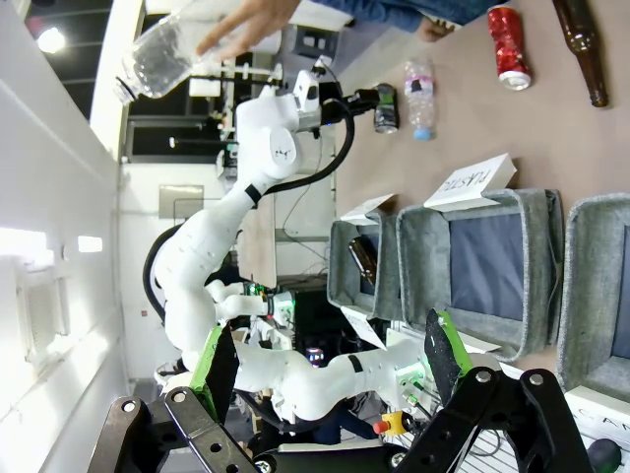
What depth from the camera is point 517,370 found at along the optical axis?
41.9 centimetres

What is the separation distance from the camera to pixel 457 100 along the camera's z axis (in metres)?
0.542

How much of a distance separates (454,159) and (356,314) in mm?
346

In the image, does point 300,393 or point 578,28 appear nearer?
point 578,28

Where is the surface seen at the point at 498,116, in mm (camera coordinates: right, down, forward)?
(283, -193, 460)

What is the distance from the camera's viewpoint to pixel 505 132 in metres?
0.449

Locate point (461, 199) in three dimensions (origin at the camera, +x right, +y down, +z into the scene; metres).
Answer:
(0.186, -0.057, 0.409)

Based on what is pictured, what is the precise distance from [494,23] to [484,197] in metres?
0.249

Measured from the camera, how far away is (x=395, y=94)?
0.709 metres

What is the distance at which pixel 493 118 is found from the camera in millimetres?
471

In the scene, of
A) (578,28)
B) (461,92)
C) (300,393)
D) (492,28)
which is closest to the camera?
(578,28)

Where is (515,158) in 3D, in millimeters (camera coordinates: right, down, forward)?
(287, -123, 432)

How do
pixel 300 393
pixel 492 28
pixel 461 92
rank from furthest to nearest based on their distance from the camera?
pixel 300 393 → pixel 461 92 → pixel 492 28

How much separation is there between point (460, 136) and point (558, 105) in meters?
0.207

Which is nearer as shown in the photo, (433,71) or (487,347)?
(487,347)

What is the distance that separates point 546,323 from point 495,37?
37.5cm

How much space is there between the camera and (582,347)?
295 millimetres

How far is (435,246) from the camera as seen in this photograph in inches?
22.00

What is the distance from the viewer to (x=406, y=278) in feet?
1.861

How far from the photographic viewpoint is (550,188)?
0.375 meters

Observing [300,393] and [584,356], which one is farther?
[300,393]

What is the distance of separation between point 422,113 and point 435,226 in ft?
0.711

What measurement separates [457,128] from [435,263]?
231 mm
